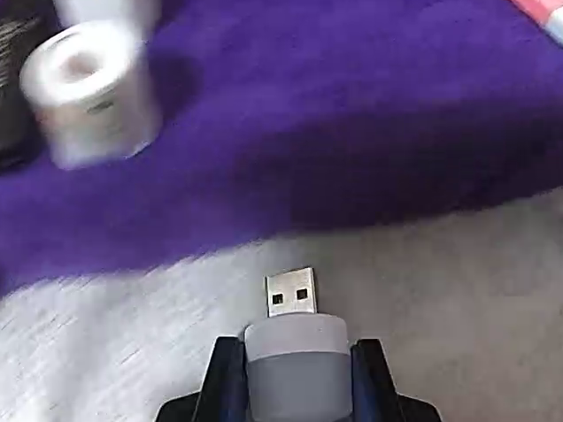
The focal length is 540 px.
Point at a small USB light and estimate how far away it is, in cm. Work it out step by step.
Position in the image: (295, 373)
Opposite edges: (246, 355), (348, 345)
Size in pixels = √((348 − 246)² + (355 − 345)²) = 102 px
Physical size ≈ 2.2 cm
Distance from the camera = focal length × physical size / size in pixels = 540 × 2.2 / 102 = 11.6 cm
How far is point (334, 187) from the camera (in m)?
0.125
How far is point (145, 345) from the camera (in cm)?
12.8
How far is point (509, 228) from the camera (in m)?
0.149
